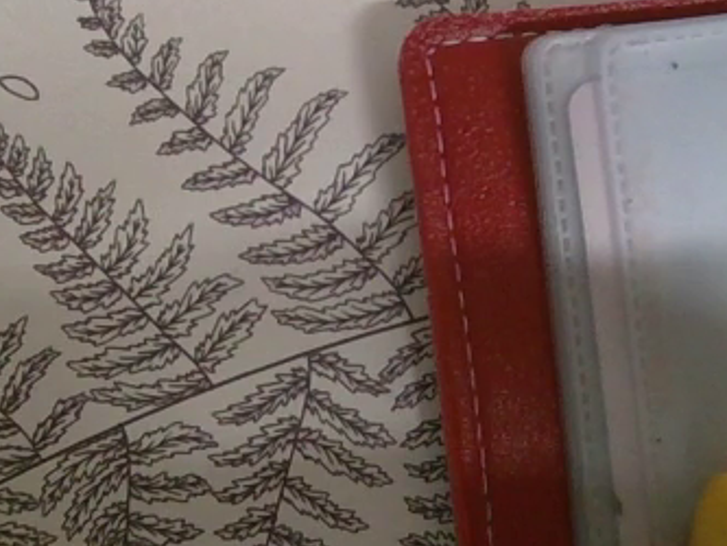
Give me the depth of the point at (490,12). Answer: That's 4.1in.
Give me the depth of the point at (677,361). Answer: That's 3.7in.
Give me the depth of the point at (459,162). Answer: That's 3.7in.
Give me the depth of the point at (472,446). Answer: That's 3.8in.
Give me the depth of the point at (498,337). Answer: That's 3.7in.
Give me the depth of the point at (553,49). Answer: That's 3.5in.
